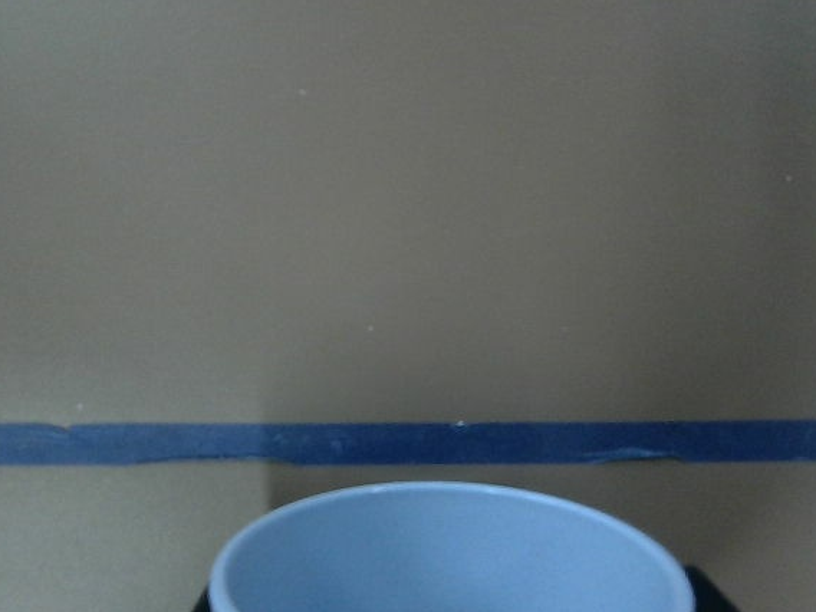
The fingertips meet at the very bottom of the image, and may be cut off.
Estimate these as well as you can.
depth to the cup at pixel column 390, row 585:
5.7 inches
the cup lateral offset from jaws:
0.6 inches to the left
